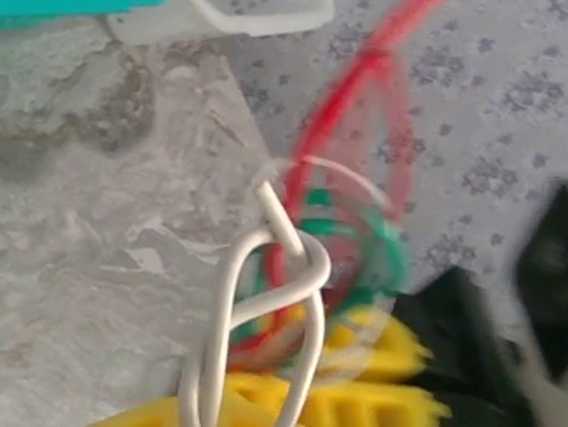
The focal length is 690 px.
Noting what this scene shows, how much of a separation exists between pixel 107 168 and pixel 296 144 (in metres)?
0.302

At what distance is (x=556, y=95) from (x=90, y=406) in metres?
0.475

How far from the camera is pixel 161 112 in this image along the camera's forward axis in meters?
0.561

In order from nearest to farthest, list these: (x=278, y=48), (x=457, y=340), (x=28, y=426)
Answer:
(x=457, y=340)
(x=28, y=426)
(x=278, y=48)

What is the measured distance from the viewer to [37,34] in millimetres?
468

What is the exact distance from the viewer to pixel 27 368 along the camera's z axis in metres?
0.379

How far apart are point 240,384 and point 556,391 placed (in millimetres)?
83

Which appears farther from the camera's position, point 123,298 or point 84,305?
point 123,298

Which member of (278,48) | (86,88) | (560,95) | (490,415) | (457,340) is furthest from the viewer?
(278,48)

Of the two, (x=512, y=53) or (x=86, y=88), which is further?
(x=512, y=53)

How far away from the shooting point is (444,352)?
20.8cm

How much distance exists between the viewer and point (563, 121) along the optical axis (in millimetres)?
639

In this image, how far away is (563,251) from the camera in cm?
18.0

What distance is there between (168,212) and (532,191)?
13.59 inches

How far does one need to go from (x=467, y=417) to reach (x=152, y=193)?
1.205 ft

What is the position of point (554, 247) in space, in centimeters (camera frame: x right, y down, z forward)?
(6.7, 0.8, 18.3)

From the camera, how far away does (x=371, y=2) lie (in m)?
0.676

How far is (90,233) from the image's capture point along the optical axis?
452 millimetres

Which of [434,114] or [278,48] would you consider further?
[278,48]

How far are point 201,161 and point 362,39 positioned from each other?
0.725 ft

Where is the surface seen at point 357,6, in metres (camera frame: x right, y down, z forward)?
(0.071, -0.204, 0.681)

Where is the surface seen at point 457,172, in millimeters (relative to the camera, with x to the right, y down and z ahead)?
(164, -40, 690)

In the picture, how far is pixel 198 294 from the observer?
52.5 cm
